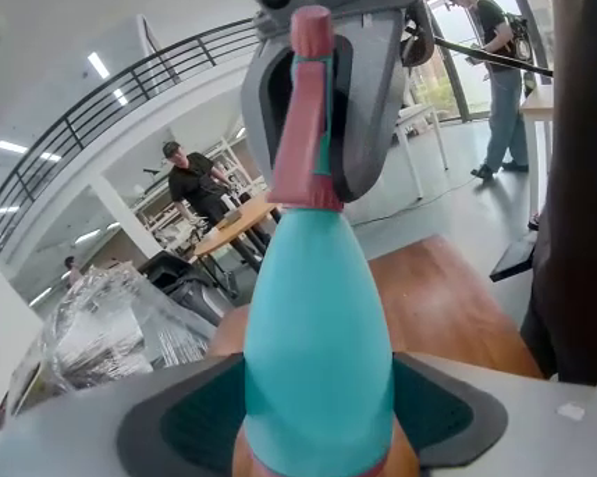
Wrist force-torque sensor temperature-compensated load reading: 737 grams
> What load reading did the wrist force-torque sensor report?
737 grams
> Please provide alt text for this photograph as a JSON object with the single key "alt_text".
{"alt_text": "A tilted wrist-camera view of a teal and red spray bottle between dark gripper fingers, with people and tables in a bright indoor space behind it."}
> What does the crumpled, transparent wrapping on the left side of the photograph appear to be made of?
It appears to be made of thin, clear plastic film.
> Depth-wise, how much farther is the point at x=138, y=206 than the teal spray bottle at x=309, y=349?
Approximately 126 inches
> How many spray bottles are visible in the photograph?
One spray bottle
